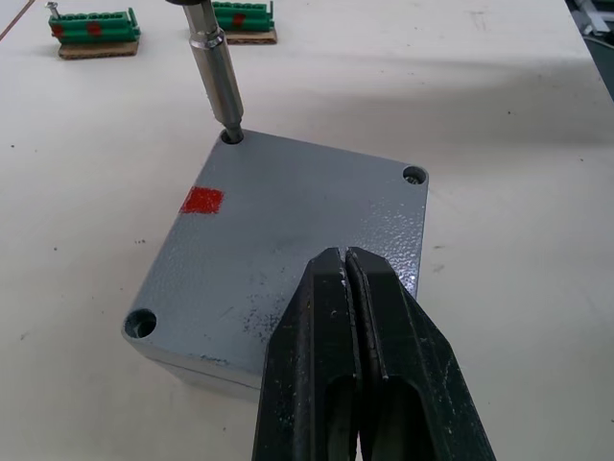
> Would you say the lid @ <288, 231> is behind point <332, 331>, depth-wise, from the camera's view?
Yes.
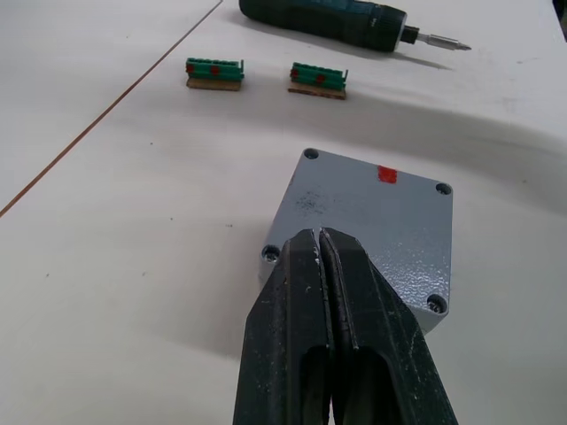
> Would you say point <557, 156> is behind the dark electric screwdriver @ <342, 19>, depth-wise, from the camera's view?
No.
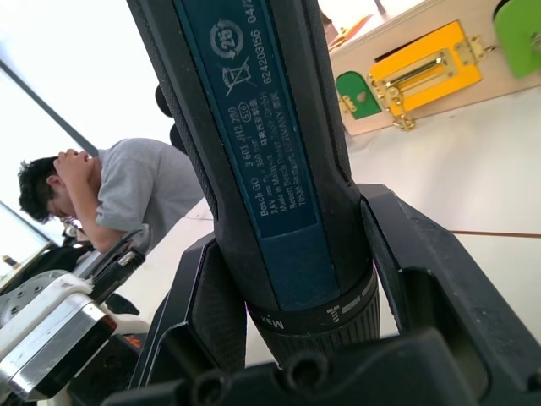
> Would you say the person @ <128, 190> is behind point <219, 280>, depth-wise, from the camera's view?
Yes.
